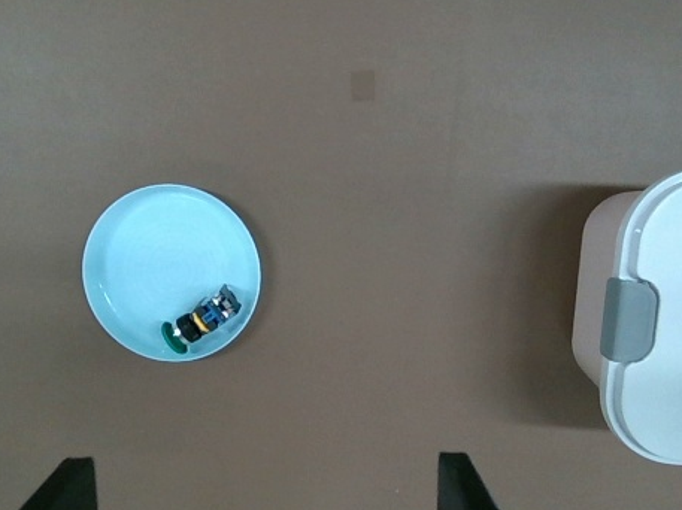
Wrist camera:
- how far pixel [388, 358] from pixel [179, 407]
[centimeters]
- 23.6 centimeters
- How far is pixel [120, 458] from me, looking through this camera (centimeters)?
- 63.9 centimeters
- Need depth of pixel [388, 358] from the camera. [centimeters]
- 62.5 centimeters
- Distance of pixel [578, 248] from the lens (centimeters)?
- 61.0 centimeters
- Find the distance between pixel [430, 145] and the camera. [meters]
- 0.594 meters
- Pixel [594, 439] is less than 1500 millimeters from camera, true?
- yep
